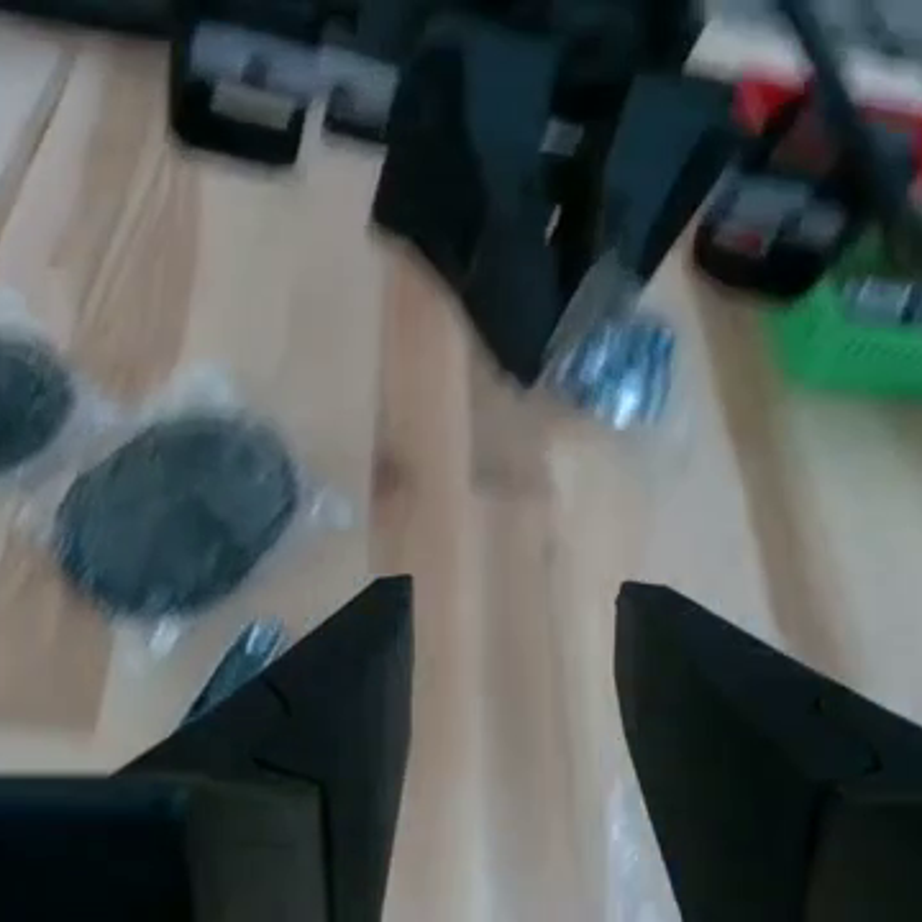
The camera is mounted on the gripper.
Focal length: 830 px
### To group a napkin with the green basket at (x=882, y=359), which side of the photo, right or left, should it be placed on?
right

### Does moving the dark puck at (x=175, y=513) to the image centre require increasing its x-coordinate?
yes

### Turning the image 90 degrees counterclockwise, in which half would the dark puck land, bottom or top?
bottom

